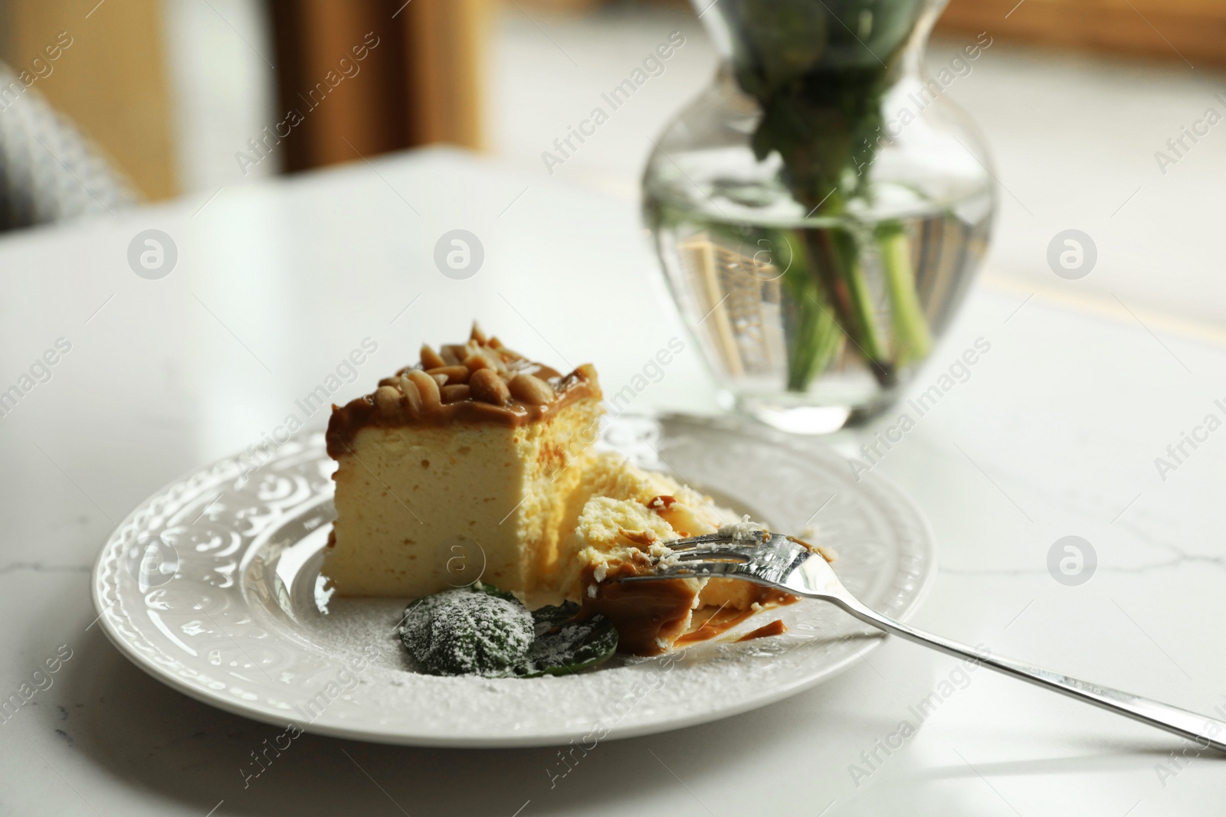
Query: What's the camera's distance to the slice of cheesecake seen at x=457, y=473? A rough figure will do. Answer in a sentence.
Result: It's about 46 centimeters away.
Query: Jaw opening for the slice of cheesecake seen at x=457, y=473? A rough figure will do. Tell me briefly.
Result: About 7 centimeters across.
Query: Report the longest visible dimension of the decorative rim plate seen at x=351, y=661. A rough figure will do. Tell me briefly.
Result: close to 20 centimeters
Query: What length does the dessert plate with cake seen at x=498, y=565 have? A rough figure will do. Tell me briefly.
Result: 21 centimeters end to end.
